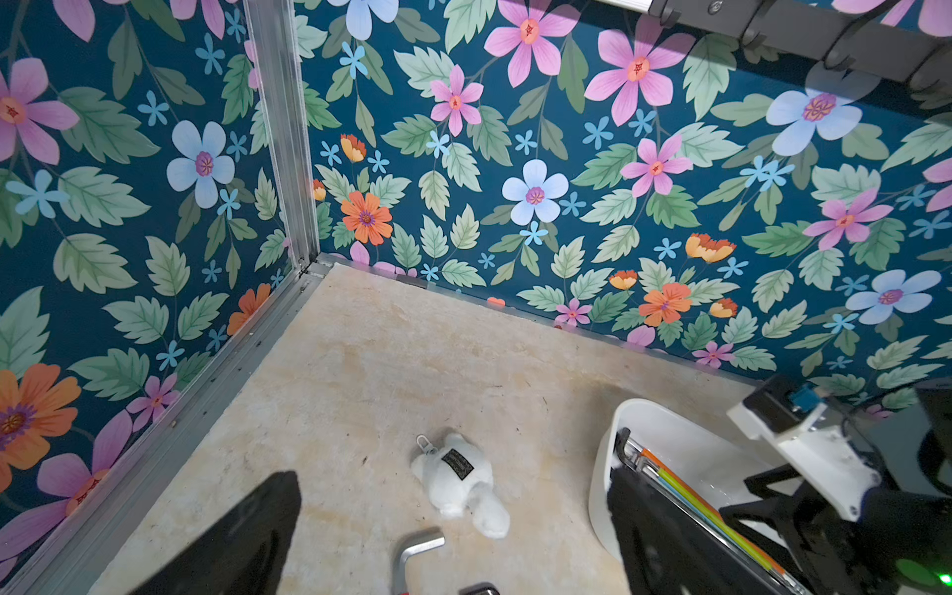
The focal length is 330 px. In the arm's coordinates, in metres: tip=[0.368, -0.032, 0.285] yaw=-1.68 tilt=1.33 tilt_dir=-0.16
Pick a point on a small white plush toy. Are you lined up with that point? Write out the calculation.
Small white plush toy: pixel (459, 479)
Going straight down, the gripper lands: below the image
Error right in the image: about 0.043 m
Error up in the image: about 0.098 m
Image right, in the arm's axes = (cos(yaw), sin(yaw)) = (cos(-1.68), sin(-1.68)) = (-0.109, -0.994)
Image up, in the arm's axes = (-sin(yaw), cos(yaw)) = (0.994, -0.109)
Move = error right * image right + error up * image up = 0.043 * (-0.109, -0.994) + 0.098 * (0.994, -0.109) = (0.093, -0.053) m
Target = tip + move = (0.368, -0.032) + (0.093, -0.053) = (0.461, -0.085) m
Distance to move = sqrt(0.093^2 + (-0.053)^2) = 0.107 m
Lined up (within 0.02 m)? 0.107 >= 0.02, so no
